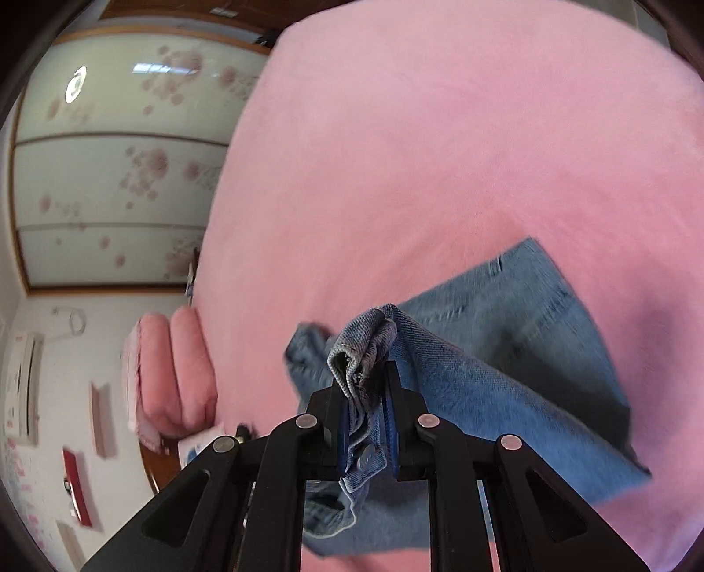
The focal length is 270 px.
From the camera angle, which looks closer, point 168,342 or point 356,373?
point 356,373

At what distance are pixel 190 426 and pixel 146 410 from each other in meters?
0.27

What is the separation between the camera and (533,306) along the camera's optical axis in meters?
0.19

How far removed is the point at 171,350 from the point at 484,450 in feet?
5.50

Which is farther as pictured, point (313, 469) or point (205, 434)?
point (205, 434)

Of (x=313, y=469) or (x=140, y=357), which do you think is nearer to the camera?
(x=313, y=469)

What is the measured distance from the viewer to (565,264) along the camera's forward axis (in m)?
0.18

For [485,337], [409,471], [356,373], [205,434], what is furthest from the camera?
[205,434]

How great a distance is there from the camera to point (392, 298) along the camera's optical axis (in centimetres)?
34.0

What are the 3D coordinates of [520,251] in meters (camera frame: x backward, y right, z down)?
(-0.207, 0.146, -0.047)

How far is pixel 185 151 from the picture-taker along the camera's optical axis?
5.122ft

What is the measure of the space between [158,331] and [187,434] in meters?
0.63

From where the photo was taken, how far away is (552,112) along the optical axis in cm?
16.6

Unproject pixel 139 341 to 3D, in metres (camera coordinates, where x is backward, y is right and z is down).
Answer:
(-1.199, -1.265, 0.220)

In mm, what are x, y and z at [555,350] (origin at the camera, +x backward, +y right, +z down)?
(-169, 156, 36)

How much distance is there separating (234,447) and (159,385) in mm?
1536

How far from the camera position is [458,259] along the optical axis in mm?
269

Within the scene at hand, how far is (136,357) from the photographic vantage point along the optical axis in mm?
1135

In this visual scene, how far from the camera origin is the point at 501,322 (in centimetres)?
20.8

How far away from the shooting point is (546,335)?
176mm

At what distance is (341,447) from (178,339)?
162.5cm

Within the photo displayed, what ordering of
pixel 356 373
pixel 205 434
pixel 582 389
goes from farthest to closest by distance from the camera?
pixel 205 434 → pixel 582 389 → pixel 356 373

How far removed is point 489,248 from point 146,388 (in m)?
1.59
